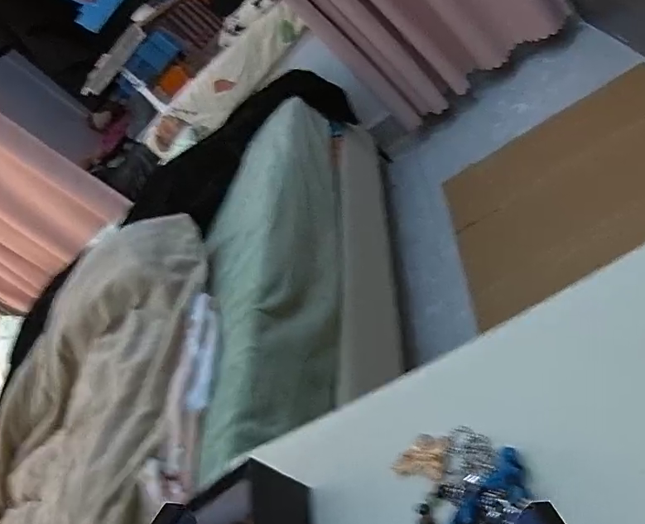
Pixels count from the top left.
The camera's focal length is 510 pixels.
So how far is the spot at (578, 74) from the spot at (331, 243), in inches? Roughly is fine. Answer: 36 in.
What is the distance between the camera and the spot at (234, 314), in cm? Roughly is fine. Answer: 67 cm.
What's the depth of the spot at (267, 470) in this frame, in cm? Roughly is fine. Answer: 32 cm.
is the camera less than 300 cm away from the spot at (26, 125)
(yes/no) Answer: Yes.
